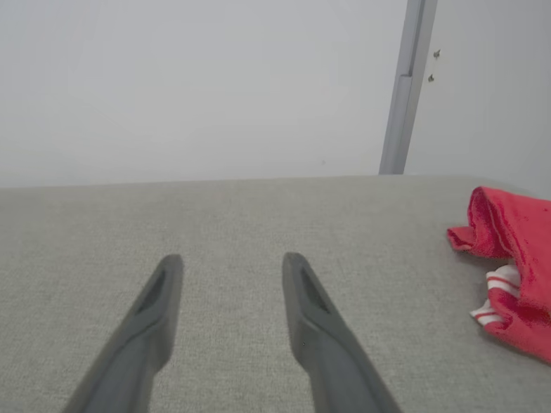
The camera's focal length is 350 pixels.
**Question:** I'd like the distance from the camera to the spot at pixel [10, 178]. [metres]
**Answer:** I'd say 0.610 metres.

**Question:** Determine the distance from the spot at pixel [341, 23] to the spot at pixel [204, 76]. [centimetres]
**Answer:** roughly 22.9 centimetres

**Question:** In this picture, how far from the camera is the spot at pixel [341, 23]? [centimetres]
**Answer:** I'd estimate 55.7 centimetres.

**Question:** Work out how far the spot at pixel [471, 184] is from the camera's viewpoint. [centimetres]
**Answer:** It's about 46.9 centimetres away.

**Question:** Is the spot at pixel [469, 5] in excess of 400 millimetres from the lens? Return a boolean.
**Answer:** True

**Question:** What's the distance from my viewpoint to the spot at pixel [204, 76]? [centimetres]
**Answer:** It's 57.0 centimetres away.

